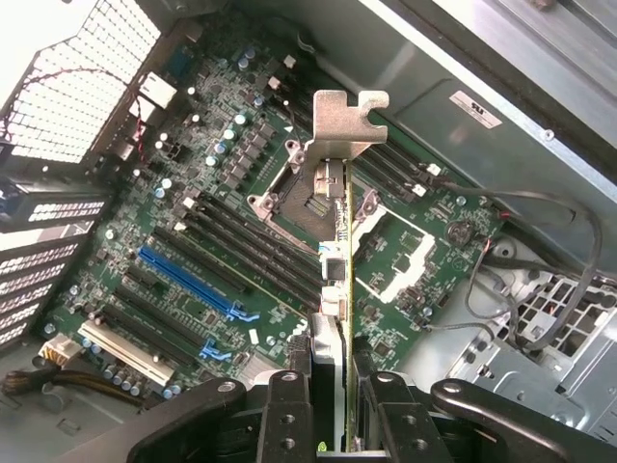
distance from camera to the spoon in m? Not visible.
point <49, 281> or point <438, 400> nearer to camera point <438, 400>
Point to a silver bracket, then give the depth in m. <344, 121>, 0.120 m
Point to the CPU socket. <300, 189>
